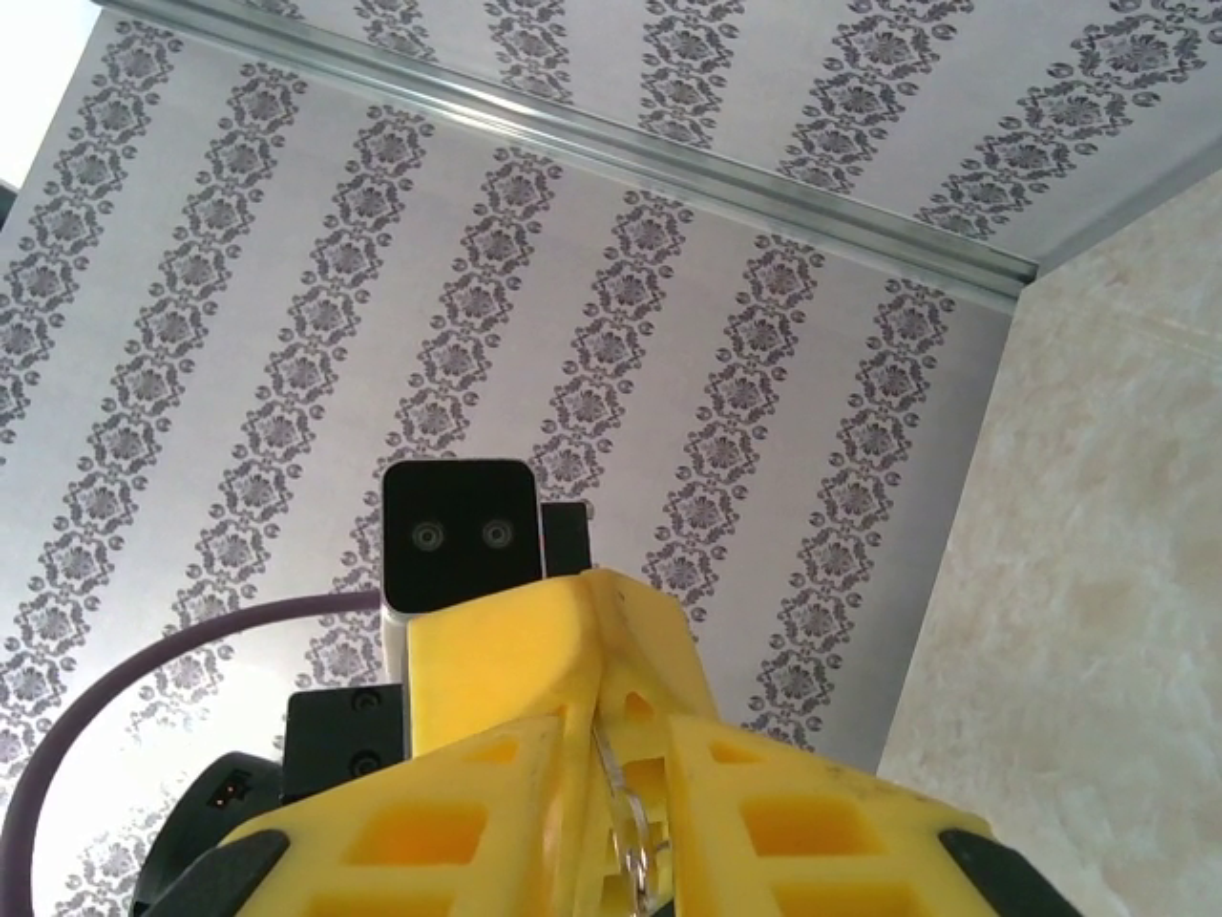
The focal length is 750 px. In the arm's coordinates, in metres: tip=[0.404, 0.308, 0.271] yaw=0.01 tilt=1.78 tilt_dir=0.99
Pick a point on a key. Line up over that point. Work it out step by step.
Key: pixel (625, 818)
Spot straight below the gripper: right of the picture
Gap right in the picture ≈ -0.013 m
Gap up in the picture ≈ 0.021 m
Picture right, in the arm's axes = (cos(yaw), sin(yaw)) = (cos(0.01), sin(0.01)) = (1.000, 0.010)
Picture up, in the arm's axes = (-sin(yaw), cos(yaw)) = (-0.010, 1.000)
Move = gap right × picture right + gap up × picture up = -0.013 × (1.000, 0.010) + 0.021 × (-0.010, 1.000) = (-0.013, 0.021) m
Goal = tip + move = (0.404, 0.308) + (-0.013, 0.021) = (0.391, 0.329) m
Length of the move = √((-0.013)² + 0.021²) = 0.025 m
Lined up before the move (within 0.02 m)? 0.025 ≥ 0.02, so no
